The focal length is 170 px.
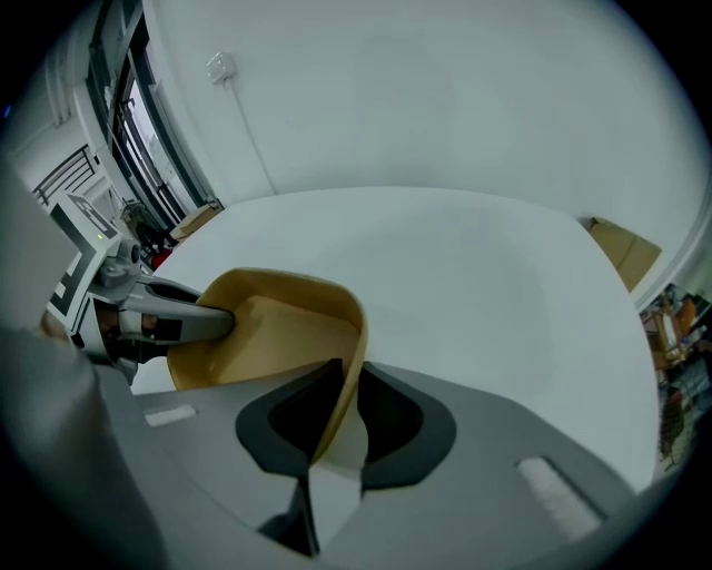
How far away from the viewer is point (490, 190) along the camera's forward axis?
0.32m

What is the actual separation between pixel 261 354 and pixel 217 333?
5.3 cm

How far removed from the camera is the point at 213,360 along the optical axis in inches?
5.36

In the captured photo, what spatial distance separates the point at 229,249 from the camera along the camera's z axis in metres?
0.32

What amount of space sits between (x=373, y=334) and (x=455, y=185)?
430 mm

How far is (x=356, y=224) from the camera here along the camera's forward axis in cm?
25.9

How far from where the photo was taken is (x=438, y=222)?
8.55 inches

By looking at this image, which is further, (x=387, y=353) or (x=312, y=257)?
(x=312, y=257)

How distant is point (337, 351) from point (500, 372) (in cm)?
12.4

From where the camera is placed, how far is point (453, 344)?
113 millimetres

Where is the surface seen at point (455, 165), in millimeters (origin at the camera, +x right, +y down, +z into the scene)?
(240, -275, 316)

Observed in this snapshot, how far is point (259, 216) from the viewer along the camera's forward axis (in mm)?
411

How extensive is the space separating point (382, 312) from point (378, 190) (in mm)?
290

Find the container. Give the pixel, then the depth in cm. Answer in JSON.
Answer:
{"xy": [273, 334], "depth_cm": 14.5}

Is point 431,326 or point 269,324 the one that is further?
point 269,324

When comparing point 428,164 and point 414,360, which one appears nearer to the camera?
point 414,360

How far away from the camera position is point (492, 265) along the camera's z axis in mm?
149

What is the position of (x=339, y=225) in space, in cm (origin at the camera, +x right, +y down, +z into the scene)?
(-2.3, -9.2, 26.8)
